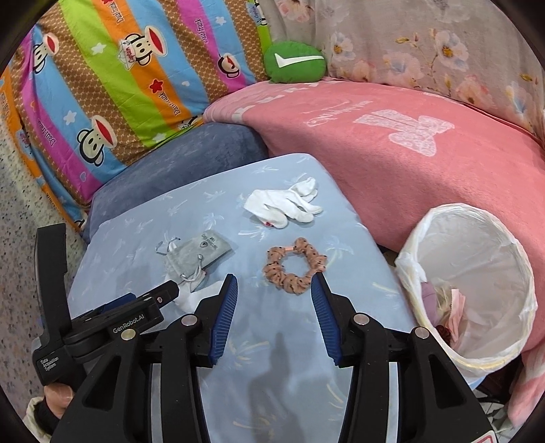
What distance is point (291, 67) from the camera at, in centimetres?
90.1 cm.
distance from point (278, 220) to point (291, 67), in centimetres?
105.9 cm.
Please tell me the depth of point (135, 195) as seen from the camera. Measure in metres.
0.562 m.
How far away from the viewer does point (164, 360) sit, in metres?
0.054 m.
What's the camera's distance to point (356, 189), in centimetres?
44.4 cm.
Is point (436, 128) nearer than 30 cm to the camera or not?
No.
